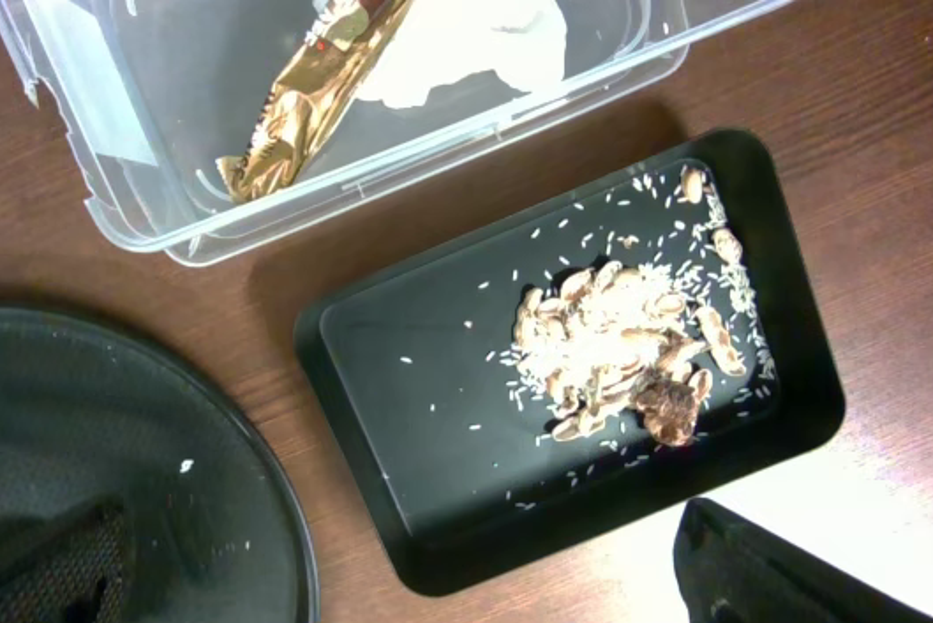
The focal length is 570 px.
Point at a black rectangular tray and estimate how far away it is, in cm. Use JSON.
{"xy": [454, 468], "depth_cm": 35.5}
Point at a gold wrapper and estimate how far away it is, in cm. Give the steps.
Location: (348, 37)
Endpoints: (283, 72), (343, 115)
Size in the image = sqrt((343 - 283)**2 + (115 - 72)**2) = 74 px
Actual size ~ 3.7 cm
Depth = focal length * actual size / size in the image = 570 * 3.7 / 74 = 28.5 cm
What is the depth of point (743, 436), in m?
0.345
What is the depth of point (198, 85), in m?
0.323
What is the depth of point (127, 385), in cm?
34.4
